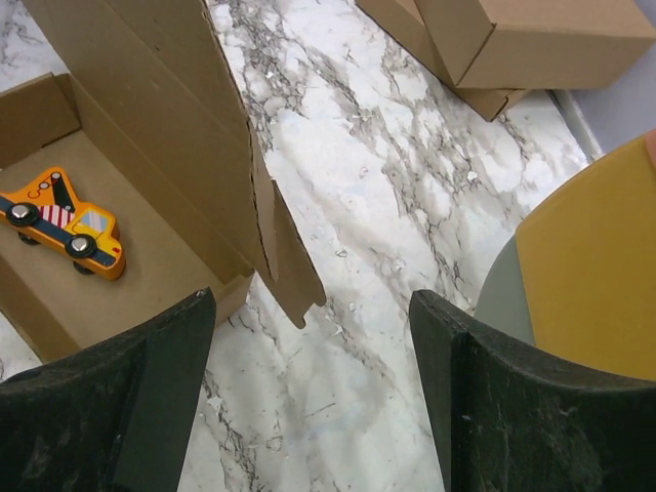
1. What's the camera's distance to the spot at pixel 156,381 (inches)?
I'd estimate 4 in.
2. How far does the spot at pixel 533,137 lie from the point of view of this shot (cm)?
41 cm from the camera.
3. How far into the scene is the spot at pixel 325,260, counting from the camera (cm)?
About 30 cm from the camera.
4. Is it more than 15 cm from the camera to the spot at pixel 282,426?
yes
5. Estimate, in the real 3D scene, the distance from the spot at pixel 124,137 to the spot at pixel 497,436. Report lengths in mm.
Roughly 255 mm in a straight line.
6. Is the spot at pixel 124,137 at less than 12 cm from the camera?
no
